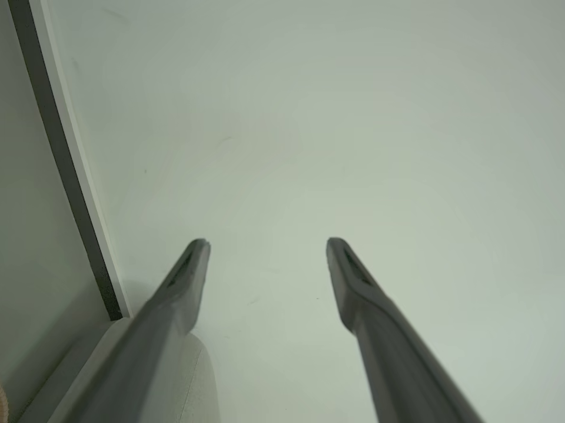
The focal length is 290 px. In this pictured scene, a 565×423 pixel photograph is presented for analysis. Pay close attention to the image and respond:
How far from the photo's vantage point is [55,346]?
22.38 inches

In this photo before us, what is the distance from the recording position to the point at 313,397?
0.95 m

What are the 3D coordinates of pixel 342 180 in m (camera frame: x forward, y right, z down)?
(0.594, 0.118, -0.061)

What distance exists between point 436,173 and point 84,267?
2.721ft

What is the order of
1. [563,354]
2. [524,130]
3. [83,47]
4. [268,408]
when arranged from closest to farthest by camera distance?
[83,47], [524,130], [563,354], [268,408]

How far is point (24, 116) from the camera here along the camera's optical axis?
0.48 metres

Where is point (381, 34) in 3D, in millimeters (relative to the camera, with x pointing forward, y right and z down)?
(480, 158, -286)

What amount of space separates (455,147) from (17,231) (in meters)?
0.83

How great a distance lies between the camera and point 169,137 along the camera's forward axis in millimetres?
550

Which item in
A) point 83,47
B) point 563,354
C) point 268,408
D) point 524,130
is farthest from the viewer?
point 268,408

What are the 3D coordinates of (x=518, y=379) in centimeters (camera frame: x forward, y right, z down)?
(83.9, 69.9, 49.7)

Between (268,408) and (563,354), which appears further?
(268,408)

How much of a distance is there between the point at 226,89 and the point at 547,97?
0.56 metres

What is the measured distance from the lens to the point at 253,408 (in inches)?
39.13

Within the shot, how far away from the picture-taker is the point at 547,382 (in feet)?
2.75

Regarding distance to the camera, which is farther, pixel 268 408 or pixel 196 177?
pixel 268 408

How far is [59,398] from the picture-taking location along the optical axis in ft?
1.55

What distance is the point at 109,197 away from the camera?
0.61 m

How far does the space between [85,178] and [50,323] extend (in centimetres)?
32.5

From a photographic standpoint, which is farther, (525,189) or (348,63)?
(525,189)

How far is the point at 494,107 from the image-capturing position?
20.81 inches

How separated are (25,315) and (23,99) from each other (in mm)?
413

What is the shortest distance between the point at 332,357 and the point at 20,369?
770 mm
